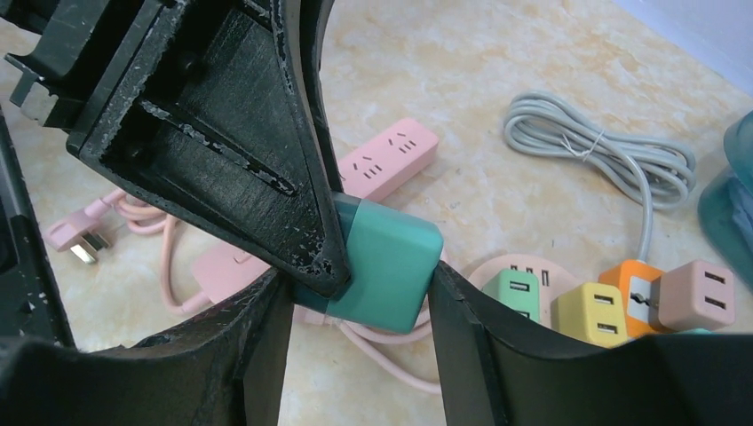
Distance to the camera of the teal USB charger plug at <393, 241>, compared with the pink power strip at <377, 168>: closer.
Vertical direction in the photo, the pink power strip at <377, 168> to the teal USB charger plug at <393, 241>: down.
